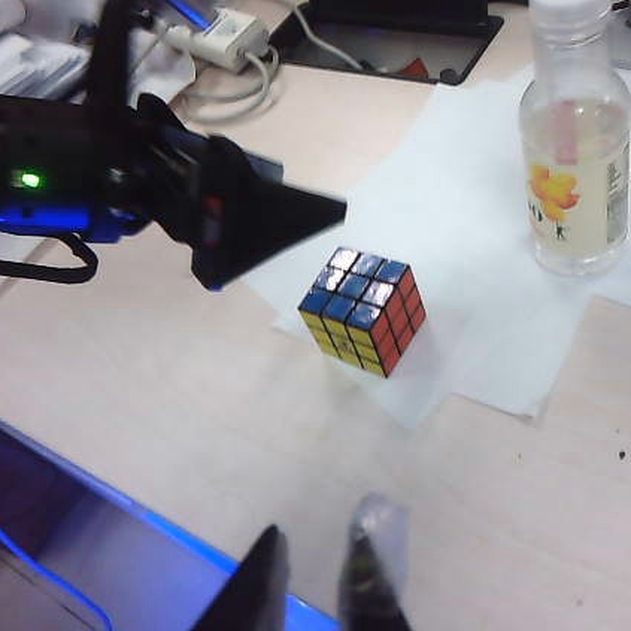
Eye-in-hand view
**Reading the image line by line, starting at the top like a page of text, which of the bottle at (575,108) or the cube at (363,311) comes earlier?
Options: the bottle | the cube**
the bottle

**Suppose the camera were aimed squarely at the cube at (363,311). Which way, right or left, should it pan to center the bottle at (575,108)?
Options: left | right**
right

**If you covered the half of the photo that does show the bottle at (575,108), which half would stay visible, right or left?
Options: left | right**
left

